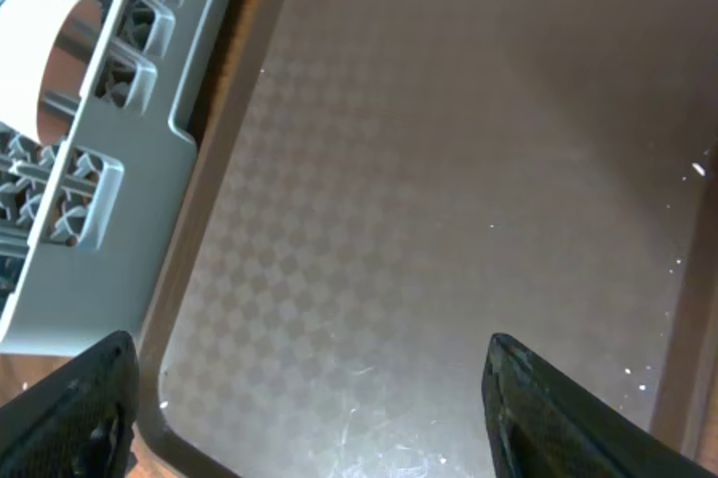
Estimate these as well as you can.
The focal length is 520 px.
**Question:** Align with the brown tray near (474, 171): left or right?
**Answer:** right

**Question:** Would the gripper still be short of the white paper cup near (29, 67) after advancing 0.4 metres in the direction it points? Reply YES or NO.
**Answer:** NO

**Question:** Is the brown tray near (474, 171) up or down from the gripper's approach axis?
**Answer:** down

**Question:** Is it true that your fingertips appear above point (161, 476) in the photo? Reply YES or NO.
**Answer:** YES

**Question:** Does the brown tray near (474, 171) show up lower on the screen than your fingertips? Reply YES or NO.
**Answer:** NO

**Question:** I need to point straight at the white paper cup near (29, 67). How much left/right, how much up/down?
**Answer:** left 0.18 metres; up 0.00 metres

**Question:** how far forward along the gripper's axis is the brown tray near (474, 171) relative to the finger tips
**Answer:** 0.19 metres

